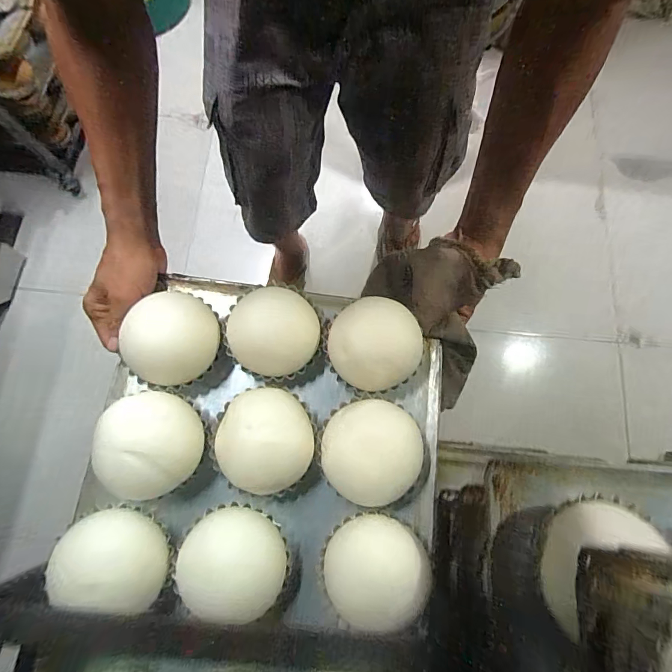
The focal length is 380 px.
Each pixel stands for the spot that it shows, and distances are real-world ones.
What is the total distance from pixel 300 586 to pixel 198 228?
1059mm

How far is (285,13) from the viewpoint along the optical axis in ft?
1.391

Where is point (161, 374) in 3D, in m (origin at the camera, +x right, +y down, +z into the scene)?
(-0.169, 0.038, 0.364)

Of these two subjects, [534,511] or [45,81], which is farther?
[45,81]

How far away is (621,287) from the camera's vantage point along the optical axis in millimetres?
1030

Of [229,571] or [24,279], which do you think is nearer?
[229,571]

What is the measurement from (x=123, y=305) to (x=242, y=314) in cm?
11.6

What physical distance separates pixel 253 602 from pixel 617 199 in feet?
4.212

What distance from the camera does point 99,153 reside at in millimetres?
361

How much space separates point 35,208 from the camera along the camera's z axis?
1.077 meters

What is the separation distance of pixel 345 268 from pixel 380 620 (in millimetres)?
897

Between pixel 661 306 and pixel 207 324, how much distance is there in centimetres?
121.5

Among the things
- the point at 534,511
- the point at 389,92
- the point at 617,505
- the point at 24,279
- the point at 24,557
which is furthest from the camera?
the point at 24,279

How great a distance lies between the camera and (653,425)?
37.92 inches

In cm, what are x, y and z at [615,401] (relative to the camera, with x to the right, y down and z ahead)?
(71.7, 16.7, 96.4)

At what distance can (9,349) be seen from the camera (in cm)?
94.2

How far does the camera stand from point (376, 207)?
1099 millimetres

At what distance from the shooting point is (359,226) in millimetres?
1103

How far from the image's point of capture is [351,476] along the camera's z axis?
32.2 centimetres

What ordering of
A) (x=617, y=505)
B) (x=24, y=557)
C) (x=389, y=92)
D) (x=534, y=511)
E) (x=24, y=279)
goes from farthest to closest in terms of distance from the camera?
1. (x=24, y=279)
2. (x=24, y=557)
3. (x=389, y=92)
4. (x=534, y=511)
5. (x=617, y=505)

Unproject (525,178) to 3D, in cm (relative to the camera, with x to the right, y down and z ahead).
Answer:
(19.0, -15.8, 37.8)

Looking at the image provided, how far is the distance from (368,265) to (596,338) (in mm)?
645

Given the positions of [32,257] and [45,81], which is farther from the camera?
[32,257]
